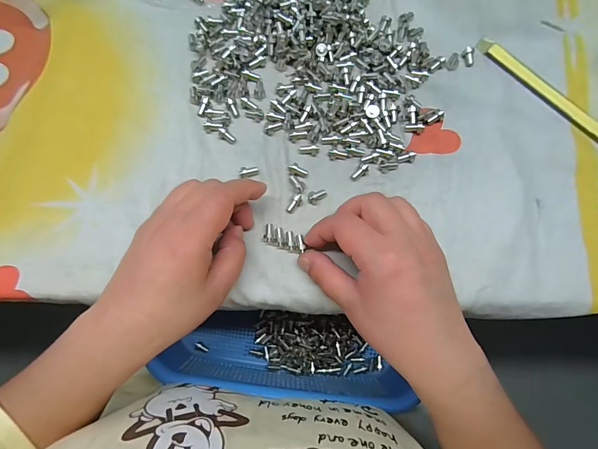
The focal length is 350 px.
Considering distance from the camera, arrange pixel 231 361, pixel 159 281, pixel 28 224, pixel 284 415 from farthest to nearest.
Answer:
pixel 231 361, pixel 28 224, pixel 284 415, pixel 159 281

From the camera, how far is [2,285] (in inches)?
10.39

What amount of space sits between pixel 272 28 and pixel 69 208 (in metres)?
0.226

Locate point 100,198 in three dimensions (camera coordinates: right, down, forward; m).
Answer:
(-0.158, -0.020, 0.276)

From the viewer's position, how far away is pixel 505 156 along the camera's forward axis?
295mm

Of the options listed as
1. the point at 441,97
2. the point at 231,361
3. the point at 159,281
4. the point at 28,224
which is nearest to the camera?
the point at 159,281

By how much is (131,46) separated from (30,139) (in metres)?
0.115

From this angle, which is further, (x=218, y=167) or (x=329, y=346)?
(x=329, y=346)

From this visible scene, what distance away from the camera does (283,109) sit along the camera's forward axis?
29.4 centimetres

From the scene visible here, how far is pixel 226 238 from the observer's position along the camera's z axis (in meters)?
0.254

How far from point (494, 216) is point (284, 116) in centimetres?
18.6

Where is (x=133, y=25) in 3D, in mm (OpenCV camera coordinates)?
(-147, -177, 307)

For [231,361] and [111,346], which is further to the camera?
[231,361]

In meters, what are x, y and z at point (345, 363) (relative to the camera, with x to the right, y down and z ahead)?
(0.052, 0.155, 0.395)

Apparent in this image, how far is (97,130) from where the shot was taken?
288 millimetres

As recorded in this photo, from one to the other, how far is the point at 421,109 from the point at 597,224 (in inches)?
6.58

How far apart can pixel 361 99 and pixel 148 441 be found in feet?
0.946

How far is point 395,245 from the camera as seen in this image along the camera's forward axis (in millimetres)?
217

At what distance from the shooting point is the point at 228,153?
0.289 metres

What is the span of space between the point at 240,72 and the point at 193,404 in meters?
0.261

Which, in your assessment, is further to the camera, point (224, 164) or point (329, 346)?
point (329, 346)

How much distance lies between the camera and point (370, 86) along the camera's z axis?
300 millimetres

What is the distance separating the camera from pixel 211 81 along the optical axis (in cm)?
29.7
